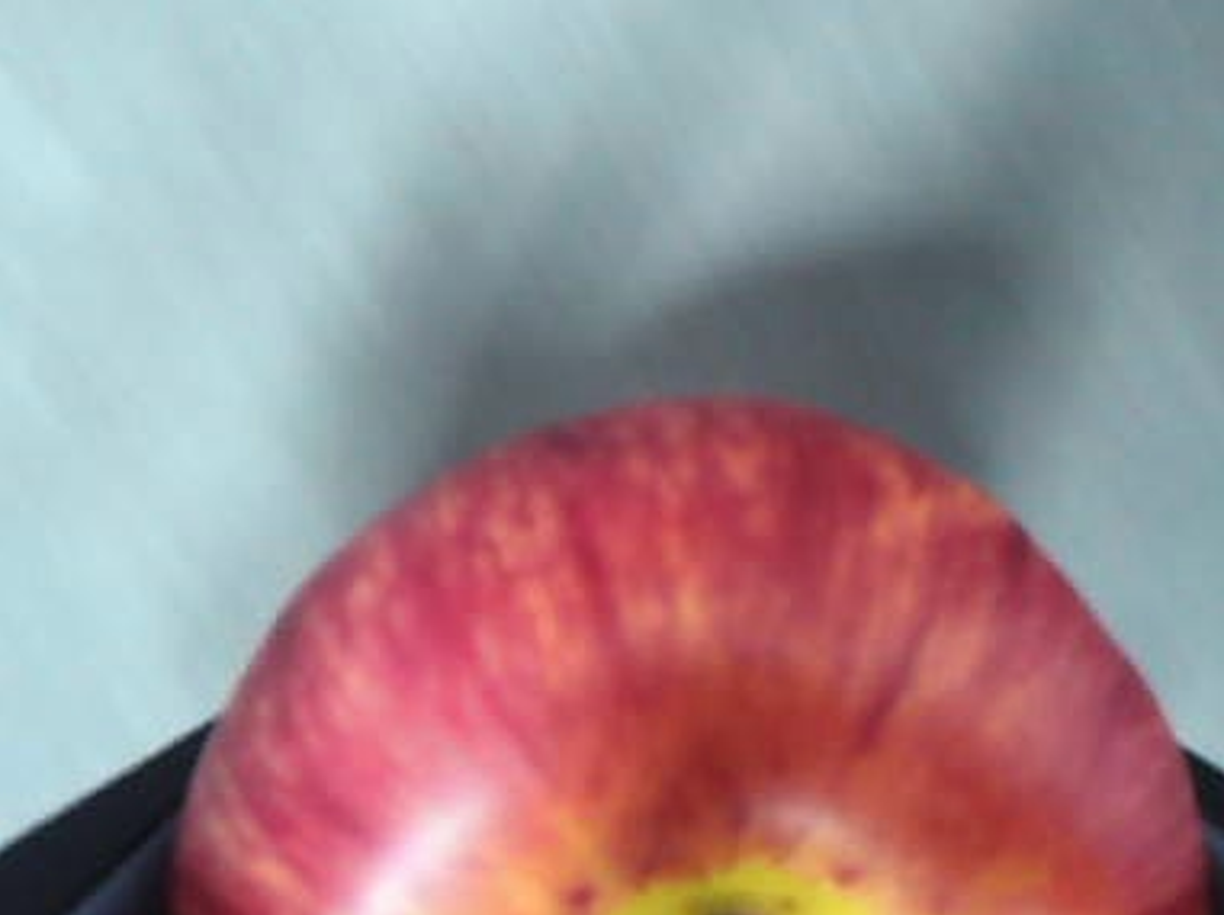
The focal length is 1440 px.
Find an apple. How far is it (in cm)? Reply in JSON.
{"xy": [695, 762], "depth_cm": 8.3}
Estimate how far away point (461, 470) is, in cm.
9.4
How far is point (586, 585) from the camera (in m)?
0.09
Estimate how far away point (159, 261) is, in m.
0.14
